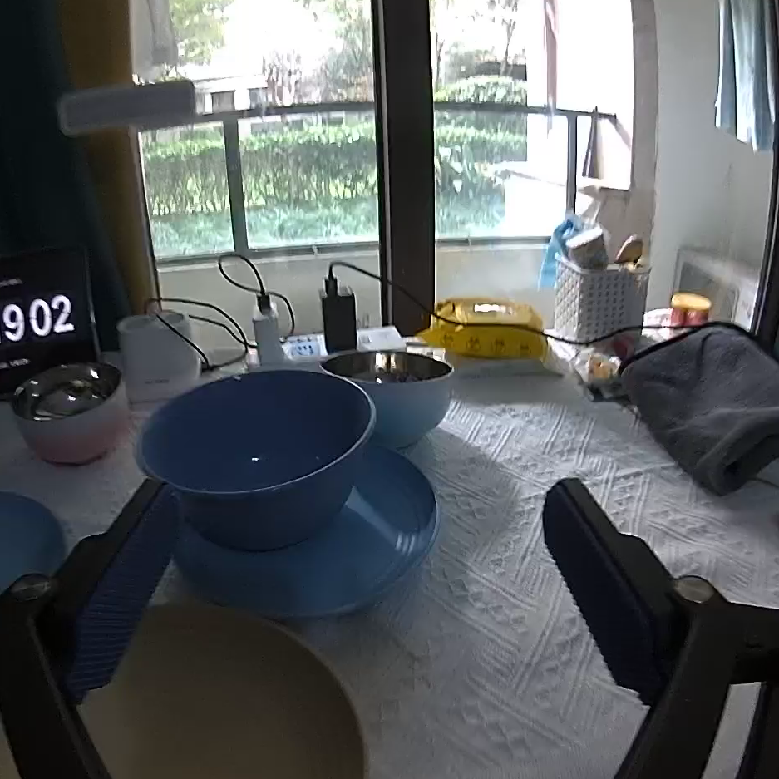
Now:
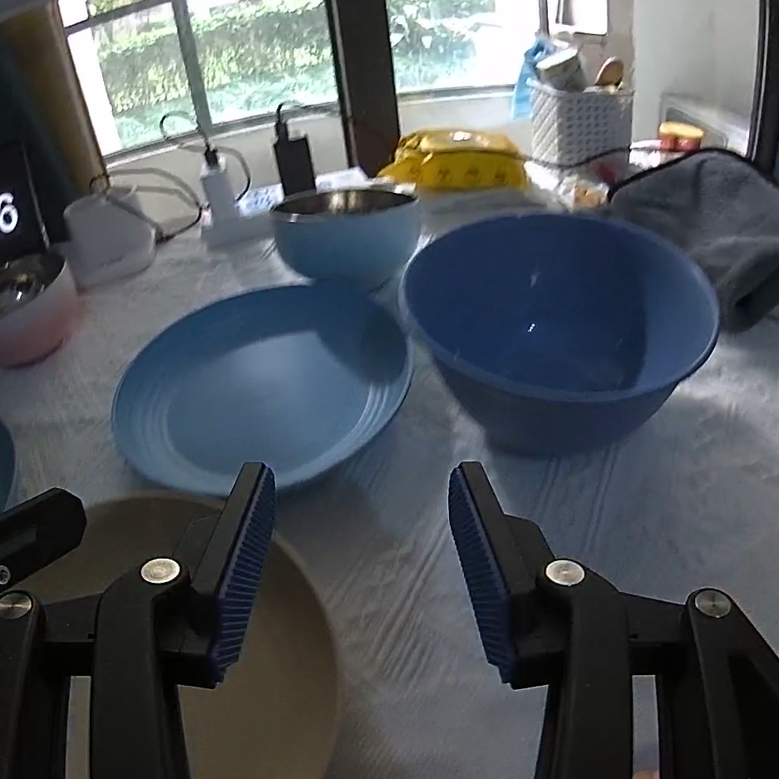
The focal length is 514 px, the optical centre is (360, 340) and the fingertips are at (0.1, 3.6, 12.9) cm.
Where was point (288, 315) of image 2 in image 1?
[327, 462]
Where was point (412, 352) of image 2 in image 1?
[439, 508]
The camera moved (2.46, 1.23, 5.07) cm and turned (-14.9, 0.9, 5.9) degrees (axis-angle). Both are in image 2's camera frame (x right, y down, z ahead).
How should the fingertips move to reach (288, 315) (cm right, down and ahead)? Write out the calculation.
Match in image 1: (327, 462)
Lens distortion: small
With the camera's turn undone = (327, 462) rotated by (14.9, -0.9, -5.9) degrees = (325, 329)
Parallax in x = 325 - 288 = 37 px
Pixels from centre = 325 - 360 = -35 px
Depth = (focal length * move right - pixels from centre * move ahead) / parallax = (514 * 2.46 - (-35) * 5.07) / 37 = (1264.44 - (-177.45)) / 37 = 1441.89 / 37 = 39.0 cm
Right of the camera = (x - centre x) * depth / focal length = (288 - 360) * 39.0 / 514 = -5.5 cm
Down from the camera = (y - centre y) * depth / focal length = (315 - 340) * 39.0 / 514 = -1.9 cm
Offset = (right, down, depth) - fingertips = (-5.5, -1.9, 39.0) - (0.1, 3.6, 12.9) = (-5.6, -5.5, 26.1) cm
Between the fingers? no
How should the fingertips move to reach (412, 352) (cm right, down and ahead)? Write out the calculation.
Match in image 1: (439, 508)
Lens distortion: too large to triangulate
Estimated depth: about 30.5 cm
Right of the camera = (x - centre x) * depth / focal length = (412 - 360) * 30.5 / 514 = 3.1 cm
Down from the camera = (y - centre y) * depth / focal length = (352 - 340) * 30.5 / 514 = 0.7 cm
Offset = (right, down, depth) - fingertips = (3.1, 0.7, 30.5) - (0.1, 3.6, 12.9) = (3.0, -2.9, 17.6) cm
Between the fingers? no
